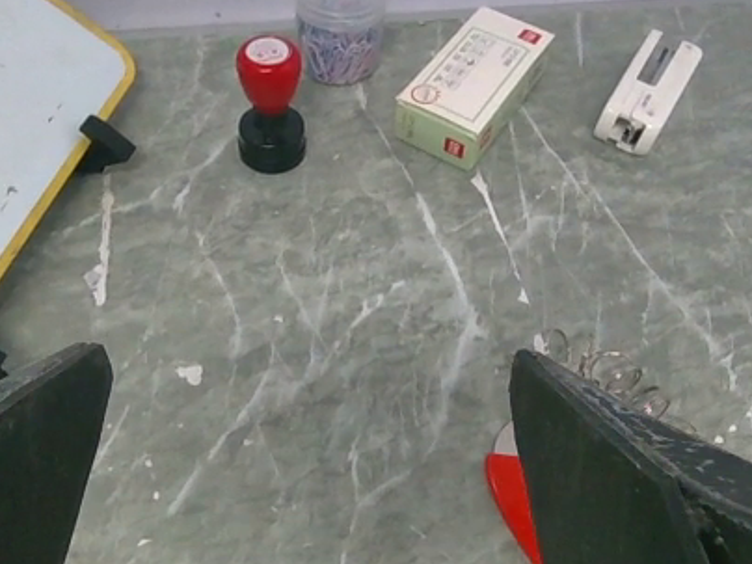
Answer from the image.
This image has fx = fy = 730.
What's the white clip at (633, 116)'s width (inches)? 1.5 in
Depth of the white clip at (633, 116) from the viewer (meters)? 0.442 m
